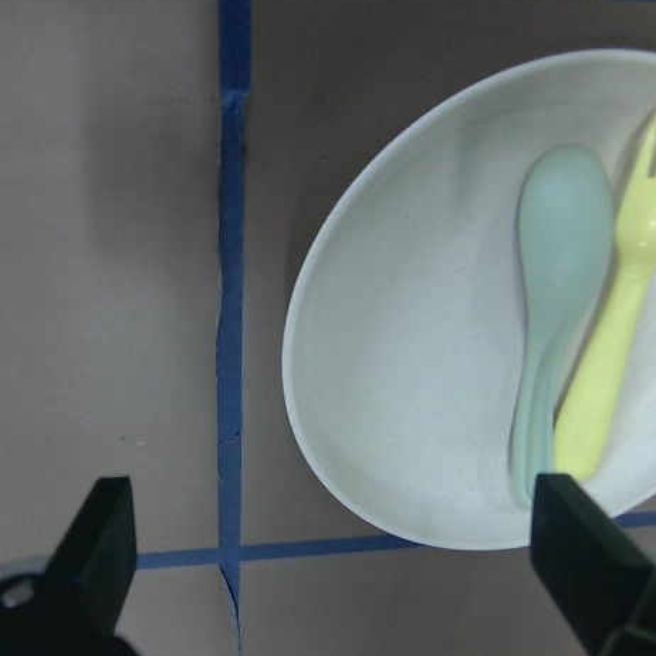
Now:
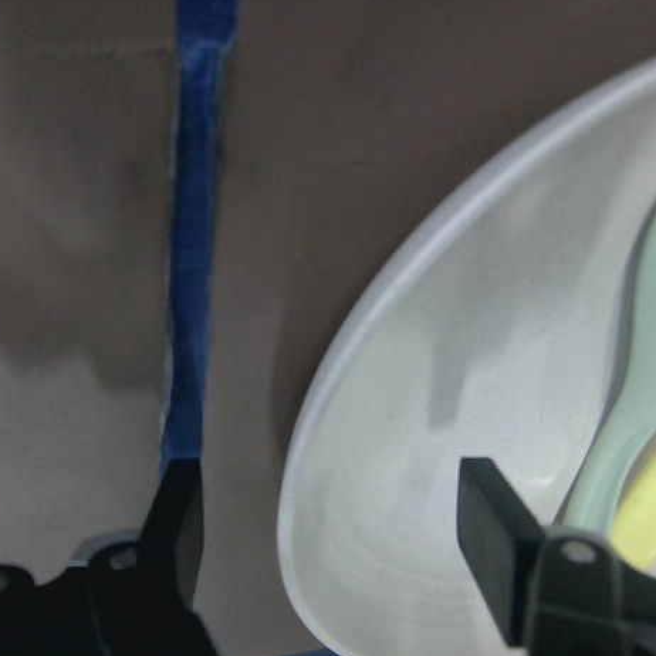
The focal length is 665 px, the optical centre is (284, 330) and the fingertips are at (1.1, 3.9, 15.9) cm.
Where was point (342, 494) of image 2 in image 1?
[338, 386]
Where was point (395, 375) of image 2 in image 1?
[362, 292]
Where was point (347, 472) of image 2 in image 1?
[339, 369]
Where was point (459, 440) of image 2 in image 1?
[419, 352]
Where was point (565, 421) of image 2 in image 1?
[496, 341]
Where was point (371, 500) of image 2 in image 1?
[360, 396]
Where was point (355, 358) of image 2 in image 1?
[323, 261]
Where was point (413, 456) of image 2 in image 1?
[387, 362]
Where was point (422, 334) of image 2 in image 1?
[374, 264]
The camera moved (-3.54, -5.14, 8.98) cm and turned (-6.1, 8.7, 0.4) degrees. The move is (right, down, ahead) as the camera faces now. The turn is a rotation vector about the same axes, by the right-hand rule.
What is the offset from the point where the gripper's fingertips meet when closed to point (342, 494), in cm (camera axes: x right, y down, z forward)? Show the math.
Same point in image 1: (338, 386)
Lens distortion: small
With the camera's turn undone = (338, 386) rotated by (6.1, -8.7, -0.4) degrees = (237, 315)
Disparity in y = 315 - 494 = -179 px
Pixels from centre = 315 - 330 = -15 px
Depth = (focal length * move down - pixels from centre * move ahead) / disparity = (665 * (-5.14) - (-15) * 8.98) / (-179) = (-3418.1 - (-134.7)) / (-179) = -3283.4 / (-179) = 18.3 cm
Right of the camera = (x - centre x) * depth / focal length = (342 - 284) * 18.3 / 665 = 1.6 cm
Down from the camera = (y - centre y) * depth / focal length = (494 - 330) * 18.3 / 665 = 4.5 cm
Offset = (right, down, depth) - fingertips = (1.6, 4.5, 18.3) - (1.1, 3.9, 15.9) = (0.5, 0.6, 2.4) cm
Between the fingers? no
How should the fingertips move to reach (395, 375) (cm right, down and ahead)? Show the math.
Same point in image 1: (362, 292)
Lens distortion: small
With the camera's turn undone = (362, 292) rotated by (6.1, -8.7, -0.4) degrees = (260, 220)
Disparity in y = 220 - 375 = -155 px
Pixels from centre = 220 - 330 = -110 px
Depth = (focal length * move down - pixels from centre * move ahead) / disparity = (665 * (-5.14) - (-110) * 8.98) / (-155) = (-3418.1 - (-987.8)) / (-155) = -2430.3 / (-155) = 15.7 cm
Right of the camera = (x - centre x) * depth / focal length = (395 - 284) * 15.7 / 665 = 2.6 cm
Down from the camera = (y - centre y) * depth / focal length = (375 - 330) * 15.7 / 665 = 1.1 cm
Offset = (right, down, depth) - fingertips = (2.6, 1.1, 15.7) - (1.1, 3.9, 15.9) = (1.5, -2.8, -0.2) cm
Between the fingers? no
